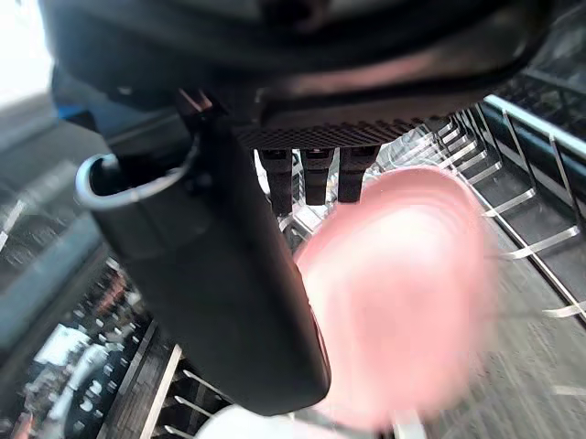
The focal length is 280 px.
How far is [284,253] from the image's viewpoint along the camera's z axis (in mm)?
67

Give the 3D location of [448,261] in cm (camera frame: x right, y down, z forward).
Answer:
(10.2, 2.6, 18.6)

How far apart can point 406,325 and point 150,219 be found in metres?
0.178

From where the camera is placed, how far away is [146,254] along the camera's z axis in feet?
0.165

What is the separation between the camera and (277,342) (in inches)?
2.61

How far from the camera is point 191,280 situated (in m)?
0.054

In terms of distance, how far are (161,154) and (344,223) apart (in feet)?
0.661

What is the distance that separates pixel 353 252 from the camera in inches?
9.08

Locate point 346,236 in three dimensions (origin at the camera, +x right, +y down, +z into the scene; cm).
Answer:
(4.3, 1.2, 24.1)

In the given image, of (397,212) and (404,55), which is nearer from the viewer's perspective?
(404,55)

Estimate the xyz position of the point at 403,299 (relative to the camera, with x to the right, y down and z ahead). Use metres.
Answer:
(0.072, 0.052, 0.189)

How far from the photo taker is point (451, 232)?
7.57 inches

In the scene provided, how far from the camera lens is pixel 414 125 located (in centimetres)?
6.1

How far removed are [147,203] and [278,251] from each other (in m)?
0.029

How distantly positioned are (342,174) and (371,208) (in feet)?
0.303

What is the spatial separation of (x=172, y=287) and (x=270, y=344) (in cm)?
2.7

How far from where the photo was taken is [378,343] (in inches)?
7.36

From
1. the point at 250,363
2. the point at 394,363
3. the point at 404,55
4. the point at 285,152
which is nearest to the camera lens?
the point at 404,55

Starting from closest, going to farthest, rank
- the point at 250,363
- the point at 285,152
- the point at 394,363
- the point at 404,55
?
the point at 404,55, the point at 250,363, the point at 285,152, the point at 394,363

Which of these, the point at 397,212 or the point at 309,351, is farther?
the point at 397,212

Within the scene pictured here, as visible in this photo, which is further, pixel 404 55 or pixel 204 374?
pixel 204 374

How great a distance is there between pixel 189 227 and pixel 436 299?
177mm

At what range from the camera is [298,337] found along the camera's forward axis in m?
0.069
